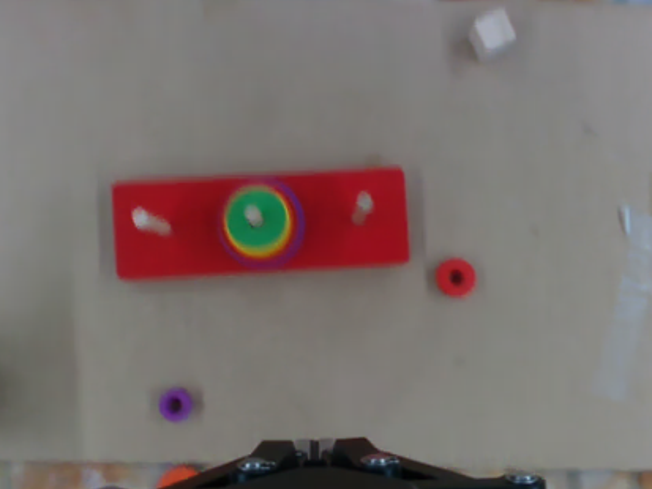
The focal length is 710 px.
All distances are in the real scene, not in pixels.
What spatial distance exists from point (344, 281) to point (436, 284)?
0.190 feet

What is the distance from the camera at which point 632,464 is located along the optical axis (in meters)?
0.45

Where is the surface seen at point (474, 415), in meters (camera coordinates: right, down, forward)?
(0.093, 0.108, 0.447)

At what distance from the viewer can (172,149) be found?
44.9cm

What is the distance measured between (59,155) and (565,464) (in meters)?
0.37

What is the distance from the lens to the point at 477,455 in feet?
1.46

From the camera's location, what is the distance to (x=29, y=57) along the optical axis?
0.45 metres

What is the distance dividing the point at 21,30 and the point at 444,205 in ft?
0.94

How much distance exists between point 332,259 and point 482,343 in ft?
0.36

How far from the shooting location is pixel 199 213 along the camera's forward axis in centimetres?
43.5

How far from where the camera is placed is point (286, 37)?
0.46 meters

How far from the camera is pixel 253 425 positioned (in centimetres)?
44.3

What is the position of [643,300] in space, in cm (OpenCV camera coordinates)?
(20.0, 3.5, 45.2)

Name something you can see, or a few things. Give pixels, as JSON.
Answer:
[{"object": "loose red ring", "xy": [452, 276]}, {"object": "small purple ring", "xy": [176, 403]}]

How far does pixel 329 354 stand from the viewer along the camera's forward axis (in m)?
0.45
